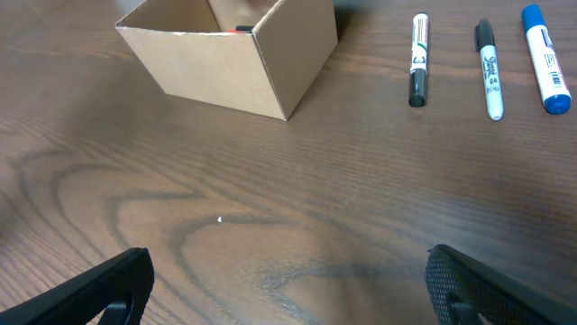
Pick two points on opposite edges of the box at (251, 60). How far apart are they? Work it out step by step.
True span ≈ 21.2 cm
Edges: (141, 60), (325, 60)
Span in the image = 325 - 141 = 184 px
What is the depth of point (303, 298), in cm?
19.5
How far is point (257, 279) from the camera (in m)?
0.211
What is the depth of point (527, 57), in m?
0.266
